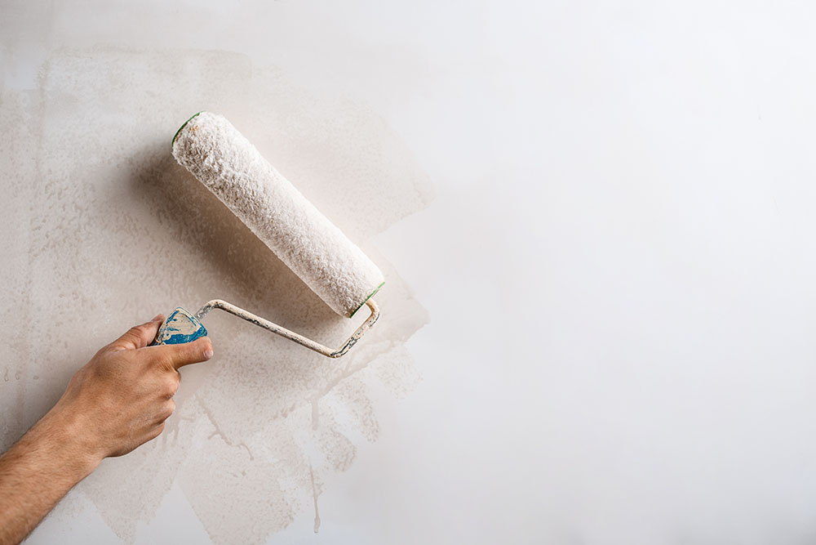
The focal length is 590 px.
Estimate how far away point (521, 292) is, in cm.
63.6
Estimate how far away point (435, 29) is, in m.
0.631
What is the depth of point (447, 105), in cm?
63.1
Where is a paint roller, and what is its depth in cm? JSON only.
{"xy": [274, 230], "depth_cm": 54.7}
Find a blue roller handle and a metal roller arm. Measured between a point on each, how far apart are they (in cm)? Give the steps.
Blue roller handle: pixel (179, 328), depth ≈ 55.4 cm
Metal roller arm: pixel (292, 333), depth ≈ 57.9 cm
Gap across the image ≈ 10.2 cm
Depth gap = 57.9 - 55.4 = 2.5 cm
Distance = √(gap across the image² + depth gap²) = √(10.2² + 2.5²) = 10.5 cm
